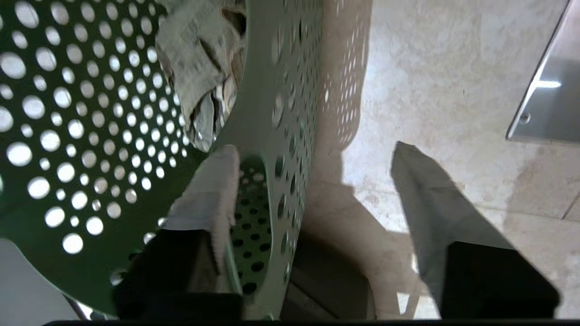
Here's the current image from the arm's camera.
The distance between the lens and the spot at pixel column 403, row 33 is three hundred seventy-two millimetres.
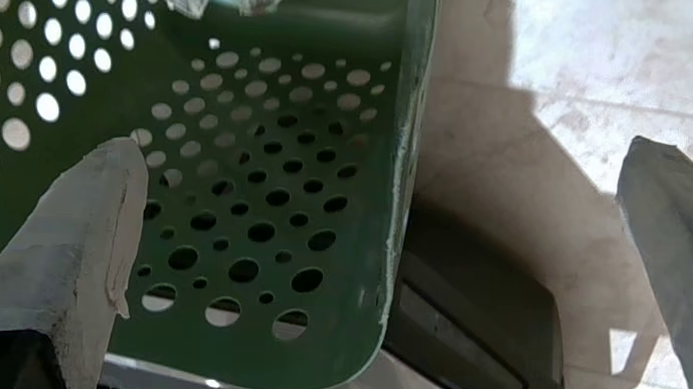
The distance between the lens and the spot at pixel column 377, row 5 is four hundred seventy-nine millimetres.
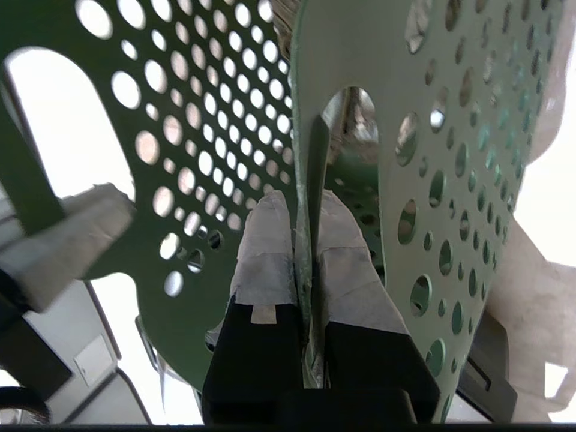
The distance between the lens and the spot at pixel column 547, row 129 is four hundred twenty-seven millimetres.
